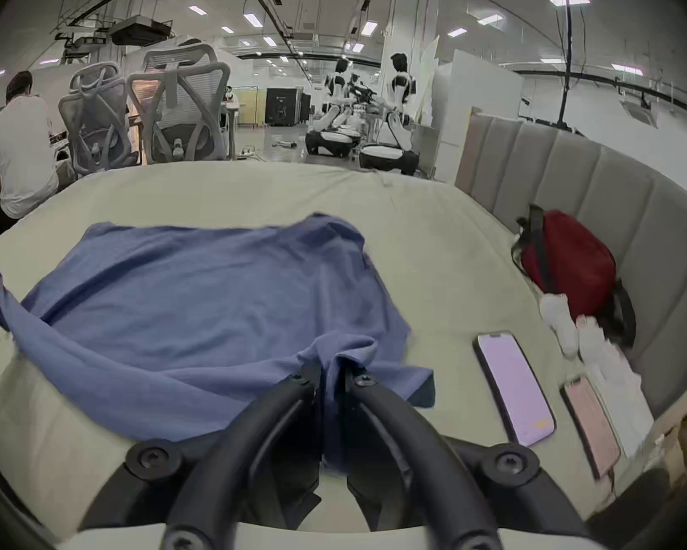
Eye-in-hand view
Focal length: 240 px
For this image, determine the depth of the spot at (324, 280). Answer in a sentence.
The distance from the camera to the spot at (324, 280) is 33.2 cm.
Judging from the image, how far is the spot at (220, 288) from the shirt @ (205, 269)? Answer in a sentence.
The vector from the spot at (220, 288) to the shirt @ (205, 269) has a length of 5.0 cm.
